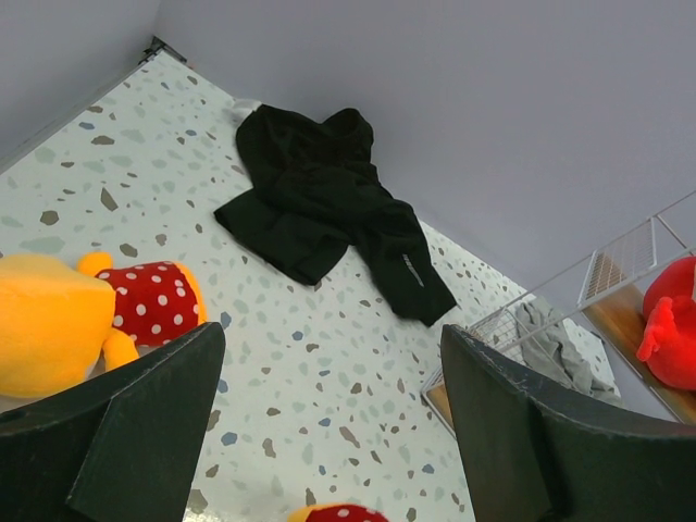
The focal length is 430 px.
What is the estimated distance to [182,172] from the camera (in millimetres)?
543

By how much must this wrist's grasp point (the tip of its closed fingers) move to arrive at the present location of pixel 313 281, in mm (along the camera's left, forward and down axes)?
(46, 407, -3)

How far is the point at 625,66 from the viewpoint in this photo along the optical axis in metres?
0.616

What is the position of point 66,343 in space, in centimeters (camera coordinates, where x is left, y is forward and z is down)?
(20.2, 29.4, 5.5)

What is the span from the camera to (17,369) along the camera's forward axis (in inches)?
10.80

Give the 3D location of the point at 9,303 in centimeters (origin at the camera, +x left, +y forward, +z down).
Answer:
(22.6, 27.4, 2.6)

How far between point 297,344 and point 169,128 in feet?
1.121

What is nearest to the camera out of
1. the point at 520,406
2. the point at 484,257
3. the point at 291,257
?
the point at 520,406

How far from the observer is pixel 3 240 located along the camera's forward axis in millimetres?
374

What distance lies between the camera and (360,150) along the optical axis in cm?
70.2

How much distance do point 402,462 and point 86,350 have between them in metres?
0.353

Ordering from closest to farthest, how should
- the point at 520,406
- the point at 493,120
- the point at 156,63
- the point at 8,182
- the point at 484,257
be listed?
1. the point at 520,406
2. the point at 8,182
3. the point at 156,63
4. the point at 493,120
5. the point at 484,257

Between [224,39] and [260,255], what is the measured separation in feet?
1.240

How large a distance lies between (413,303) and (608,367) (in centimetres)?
60.9

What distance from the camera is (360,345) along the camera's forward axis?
1.822ft

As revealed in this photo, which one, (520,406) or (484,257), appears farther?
(484,257)

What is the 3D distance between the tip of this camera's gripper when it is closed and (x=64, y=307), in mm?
244

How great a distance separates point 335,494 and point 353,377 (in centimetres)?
13.4

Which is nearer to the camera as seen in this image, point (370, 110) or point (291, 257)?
point (291, 257)

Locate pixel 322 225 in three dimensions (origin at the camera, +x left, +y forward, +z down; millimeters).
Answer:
(45, 594, -54)

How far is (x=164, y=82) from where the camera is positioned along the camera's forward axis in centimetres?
62.1

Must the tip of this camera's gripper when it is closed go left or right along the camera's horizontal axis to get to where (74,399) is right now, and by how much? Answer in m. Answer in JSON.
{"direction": "left", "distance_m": 0.047}

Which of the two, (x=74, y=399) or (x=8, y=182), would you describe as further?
(x=8, y=182)

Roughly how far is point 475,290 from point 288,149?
0.431 meters

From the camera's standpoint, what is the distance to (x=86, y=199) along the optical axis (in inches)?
17.45

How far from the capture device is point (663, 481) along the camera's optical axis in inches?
1.92

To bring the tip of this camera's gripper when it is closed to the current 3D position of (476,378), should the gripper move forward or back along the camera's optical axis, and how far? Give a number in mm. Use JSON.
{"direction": "back", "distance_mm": 40}
